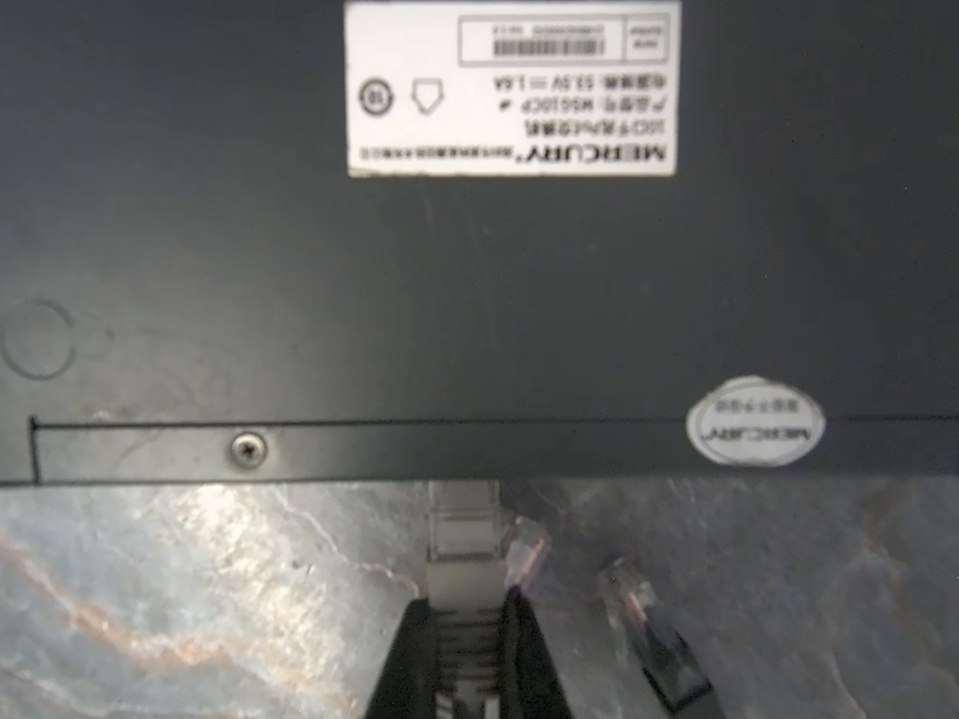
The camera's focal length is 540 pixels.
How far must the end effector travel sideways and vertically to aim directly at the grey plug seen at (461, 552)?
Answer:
0.1 cm to the right, 1.7 cm up.
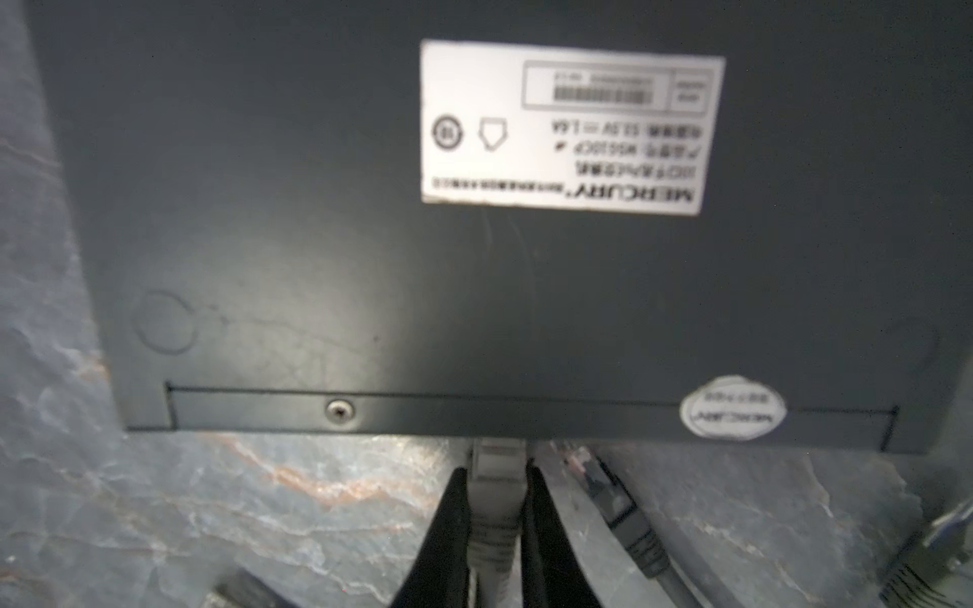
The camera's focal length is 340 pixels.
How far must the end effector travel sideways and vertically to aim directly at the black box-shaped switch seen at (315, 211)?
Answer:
2.9 cm to the left, 7.3 cm up.
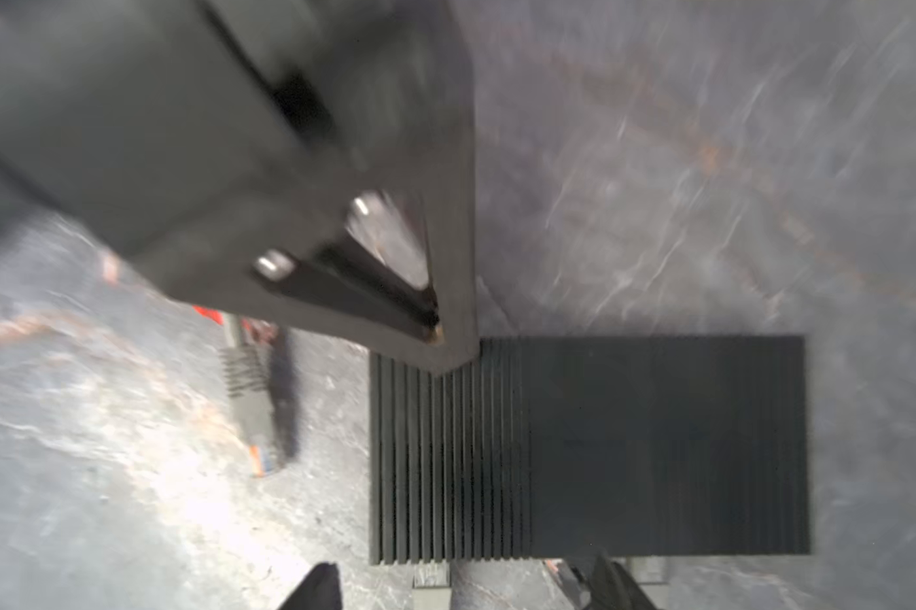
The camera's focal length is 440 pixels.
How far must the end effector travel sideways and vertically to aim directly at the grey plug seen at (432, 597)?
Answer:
1.0 cm to the left, 6.2 cm down.
